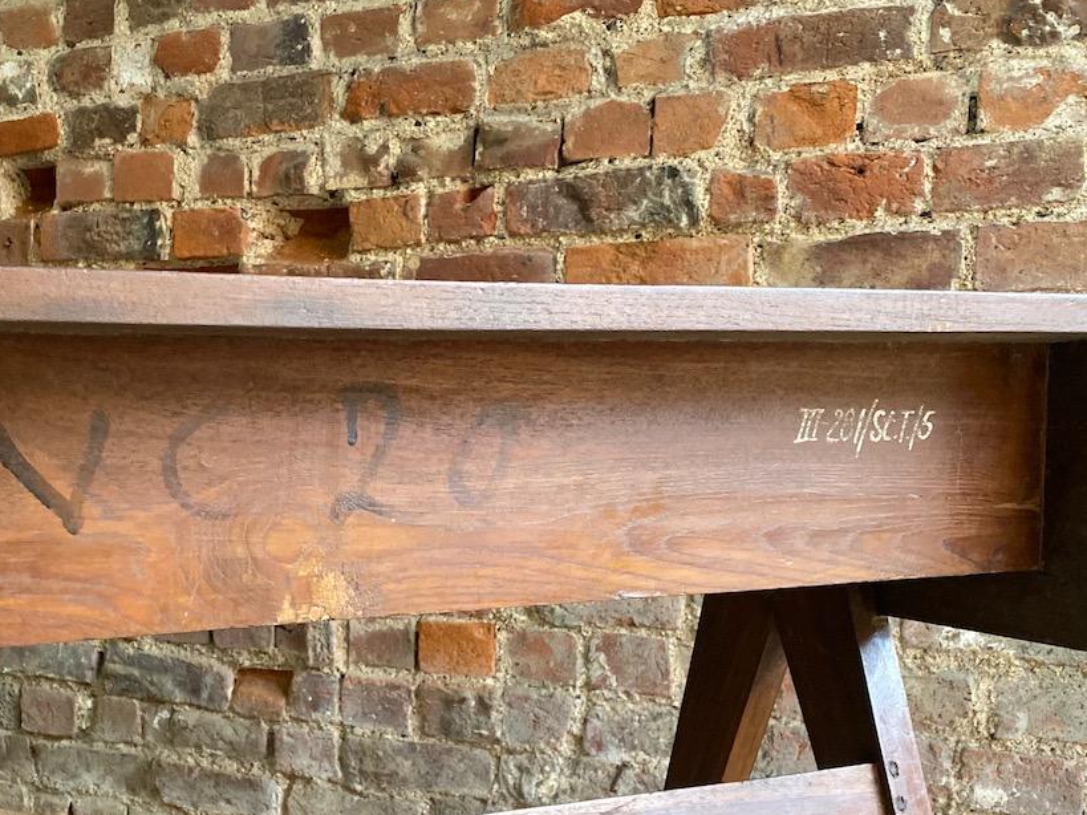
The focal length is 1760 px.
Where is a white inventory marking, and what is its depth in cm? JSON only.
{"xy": [864, 425], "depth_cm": 121.7}
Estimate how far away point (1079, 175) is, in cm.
162.9
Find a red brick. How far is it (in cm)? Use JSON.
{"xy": [1059, 7], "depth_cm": 162.3}
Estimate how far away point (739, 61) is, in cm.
176.0
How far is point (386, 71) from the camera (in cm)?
194.1
